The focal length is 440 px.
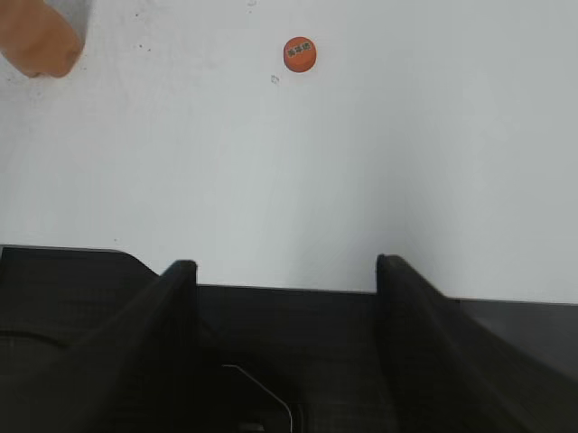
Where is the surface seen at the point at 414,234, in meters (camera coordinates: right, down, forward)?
(0.100, 0.028, 0.357)

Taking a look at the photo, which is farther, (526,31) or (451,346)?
(526,31)

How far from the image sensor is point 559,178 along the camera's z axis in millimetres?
361

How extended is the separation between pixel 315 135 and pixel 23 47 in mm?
254

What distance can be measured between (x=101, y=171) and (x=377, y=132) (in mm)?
242

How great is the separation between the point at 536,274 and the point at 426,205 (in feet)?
0.314

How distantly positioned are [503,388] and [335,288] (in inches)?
11.33

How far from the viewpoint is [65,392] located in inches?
2.54

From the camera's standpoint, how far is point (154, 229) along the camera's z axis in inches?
14.60

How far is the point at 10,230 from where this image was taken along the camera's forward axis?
0.378 metres

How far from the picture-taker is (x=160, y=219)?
373 millimetres

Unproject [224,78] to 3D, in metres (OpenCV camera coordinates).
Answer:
(-0.061, -0.110, 0.405)

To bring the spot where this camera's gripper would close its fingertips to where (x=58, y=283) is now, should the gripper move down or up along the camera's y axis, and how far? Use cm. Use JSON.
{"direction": "down", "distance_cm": 12.9}

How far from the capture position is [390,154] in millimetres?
376

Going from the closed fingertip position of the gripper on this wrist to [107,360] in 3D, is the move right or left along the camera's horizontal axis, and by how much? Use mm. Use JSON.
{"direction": "left", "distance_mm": 29}

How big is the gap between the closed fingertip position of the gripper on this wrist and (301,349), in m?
0.928

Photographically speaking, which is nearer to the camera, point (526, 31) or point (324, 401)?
point (526, 31)

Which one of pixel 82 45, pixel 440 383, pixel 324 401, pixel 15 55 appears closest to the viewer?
pixel 440 383

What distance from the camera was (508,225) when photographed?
35.4cm

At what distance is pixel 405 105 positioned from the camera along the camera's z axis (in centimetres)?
38.7

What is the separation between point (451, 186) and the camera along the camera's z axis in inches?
14.38

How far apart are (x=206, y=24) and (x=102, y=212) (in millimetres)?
199

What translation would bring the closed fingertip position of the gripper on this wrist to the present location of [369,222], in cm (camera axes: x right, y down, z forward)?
(6.5, -0.7, 24.0)

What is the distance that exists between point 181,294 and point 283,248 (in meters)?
0.260

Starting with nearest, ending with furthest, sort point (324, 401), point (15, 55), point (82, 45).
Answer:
point (15, 55) → point (82, 45) → point (324, 401)

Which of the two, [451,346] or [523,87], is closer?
[451,346]

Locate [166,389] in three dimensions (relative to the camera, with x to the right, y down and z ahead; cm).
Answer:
(-2.6, 4.0, 9.3)
